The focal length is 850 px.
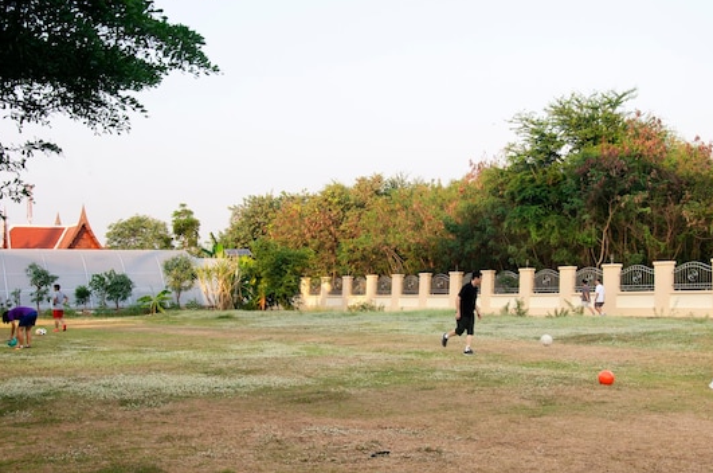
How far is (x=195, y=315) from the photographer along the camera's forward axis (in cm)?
4606

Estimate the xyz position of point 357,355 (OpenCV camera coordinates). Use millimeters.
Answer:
(31, 2747, 19496)

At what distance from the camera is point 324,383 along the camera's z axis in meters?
14.0

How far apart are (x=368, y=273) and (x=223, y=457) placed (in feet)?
164

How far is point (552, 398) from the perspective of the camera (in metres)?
12.2

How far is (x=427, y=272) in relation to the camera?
53.0 metres

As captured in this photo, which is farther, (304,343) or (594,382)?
(304,343)

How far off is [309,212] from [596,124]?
28353 mm

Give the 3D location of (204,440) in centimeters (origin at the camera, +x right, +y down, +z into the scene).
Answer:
(-161, 216, 893)

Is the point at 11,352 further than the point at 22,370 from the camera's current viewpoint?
Yes

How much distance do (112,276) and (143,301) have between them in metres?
2.52

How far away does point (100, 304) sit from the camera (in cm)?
5404

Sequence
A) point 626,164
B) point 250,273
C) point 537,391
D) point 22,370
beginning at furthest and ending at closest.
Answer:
point 250,273 > point 626,164 > point 22,370 > point 537,391

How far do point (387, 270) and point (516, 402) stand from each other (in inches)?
1793

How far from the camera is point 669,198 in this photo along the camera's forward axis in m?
38.8

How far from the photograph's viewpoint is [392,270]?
56493 mm

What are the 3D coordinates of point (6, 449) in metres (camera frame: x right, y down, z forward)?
(-3.53, 2.14, 8.51)

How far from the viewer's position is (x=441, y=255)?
51.4 meters

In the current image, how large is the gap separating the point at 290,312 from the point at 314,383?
3694cm

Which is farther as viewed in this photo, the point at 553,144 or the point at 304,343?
the point at 553,144

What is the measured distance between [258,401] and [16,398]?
3.54 meters

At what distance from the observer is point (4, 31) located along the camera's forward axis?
7.53m

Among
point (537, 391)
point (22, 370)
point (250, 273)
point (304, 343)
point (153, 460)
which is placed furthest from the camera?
point (250, 273)
